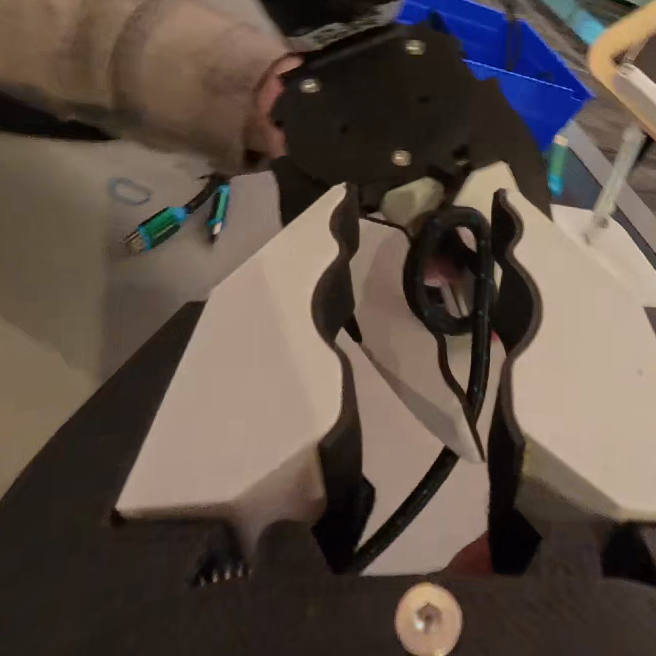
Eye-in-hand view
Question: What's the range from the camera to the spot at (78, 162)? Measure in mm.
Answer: Roughly 418 mm.

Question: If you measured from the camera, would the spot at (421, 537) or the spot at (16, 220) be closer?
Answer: The spot at (421, 537), it seems.

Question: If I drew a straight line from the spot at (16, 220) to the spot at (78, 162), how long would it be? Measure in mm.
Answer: Around 70 mm.

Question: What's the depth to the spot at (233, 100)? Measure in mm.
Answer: Roughly 260 mm.

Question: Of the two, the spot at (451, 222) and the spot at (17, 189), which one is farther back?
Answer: The spot at (17, 189) is more distant.

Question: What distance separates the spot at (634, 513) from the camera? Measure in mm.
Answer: It's 61 mm away.

